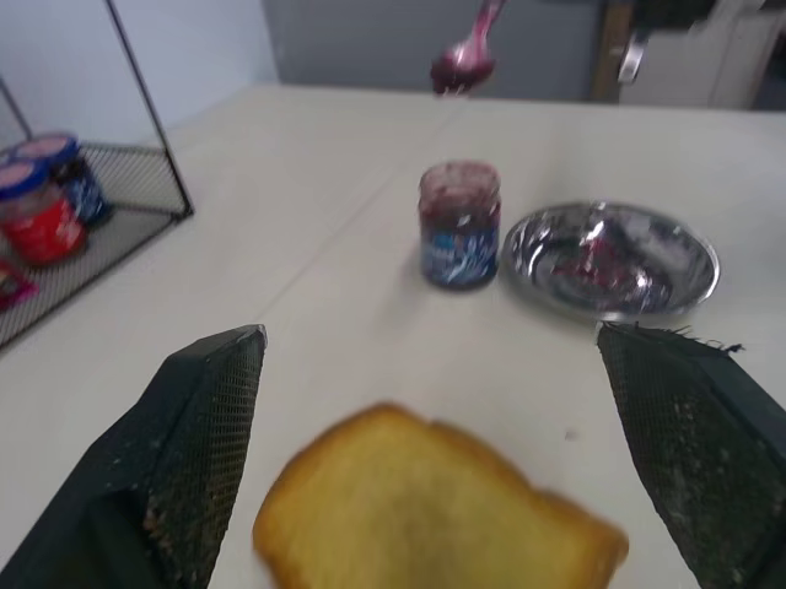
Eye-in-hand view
[request] Width of the jam jar located at (x=459, y=190) please.
A) 0.221 m
B) 0.455 m
C) 0.107 m
D) 0.052 m
[reply] D
[request] Estimate the actual length of the jam jar located at (x=459, y=190).
A) 0.049 m
B) 0.087 m
[reply] B
[request] Tell me the distance from the viewpoint to the bread slice located at (x=397, y=502).
A) 0.214 m
B) 0.106 m
C) 0.431 m
[reply] A
